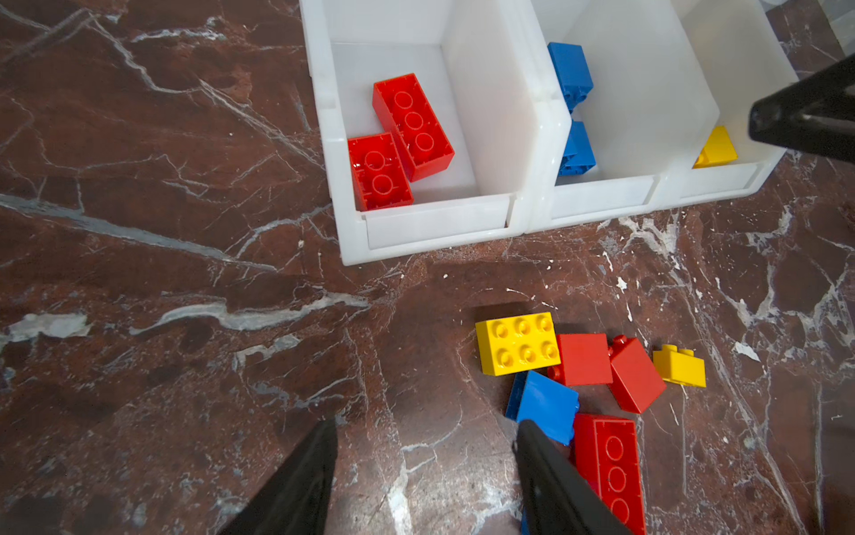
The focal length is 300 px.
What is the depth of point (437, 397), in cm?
19.2
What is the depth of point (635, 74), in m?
0.226
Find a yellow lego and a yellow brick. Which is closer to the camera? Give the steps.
Yellow lego: pixel (518, 346), depth ≈ 19.2 cm
Yellow brick: pixel (719, 153), depth ≈ 26.3 cm
Comparison: 19.2 < 26.3
Answer: yellow lego
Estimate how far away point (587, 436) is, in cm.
18.9
